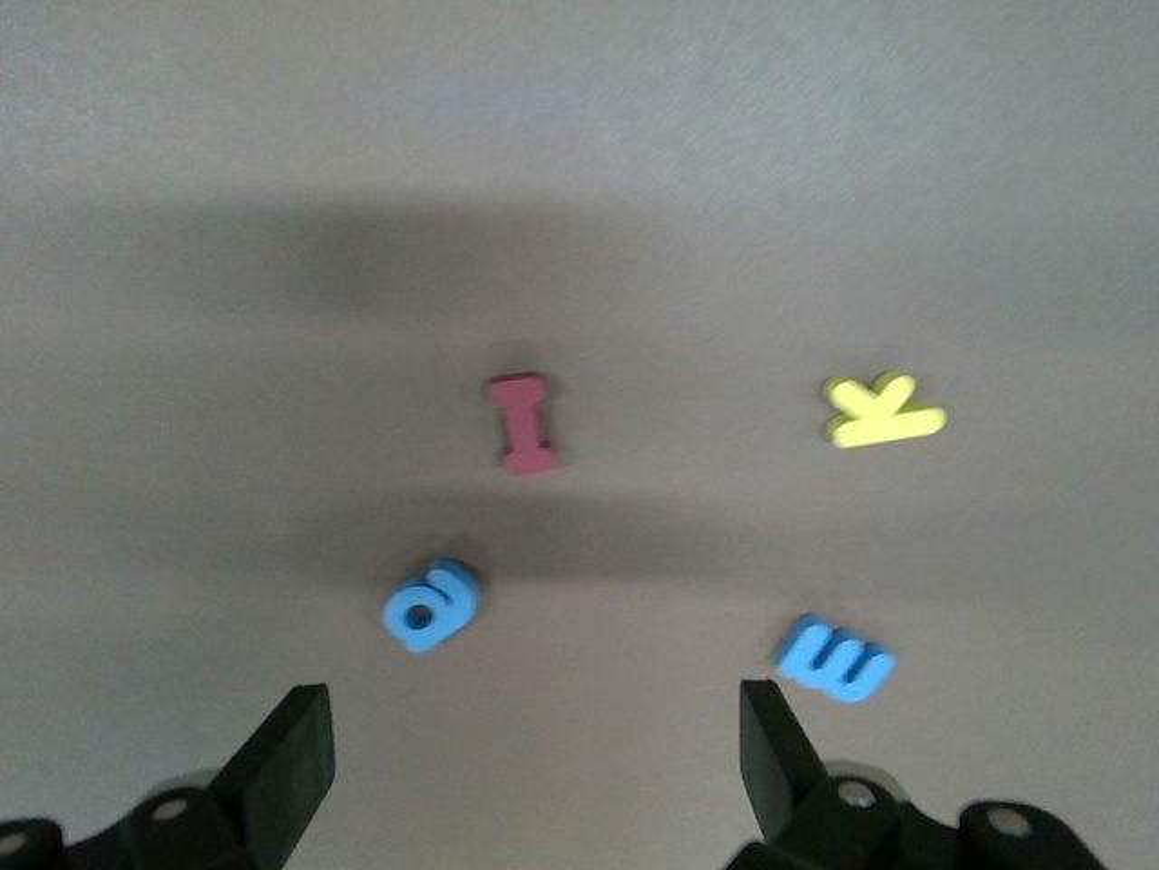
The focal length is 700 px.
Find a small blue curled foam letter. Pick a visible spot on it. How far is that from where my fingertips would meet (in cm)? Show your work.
Where the fingertips would meet: at (537, 693), depth ≈ 16.4 cm
Small blue curled foam letter: at (428, 608), depth ≈ 24.5 cm
Forward = object depth - fingertip depth = 24.5 - 16.4 = 8.1 cm
Right of the fingertips ≈ -4.4 cm
Down from the fingertips ≈ 0.0 cm
Straight-line distance = sqrt(forward^2 + right^2 + down^2) = sqrt(8.1^2 + (-4.4)^2 + 0.0^2) = 9.2 cm
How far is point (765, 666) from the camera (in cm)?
25.4
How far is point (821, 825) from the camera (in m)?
0.098
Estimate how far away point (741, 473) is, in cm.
22.9
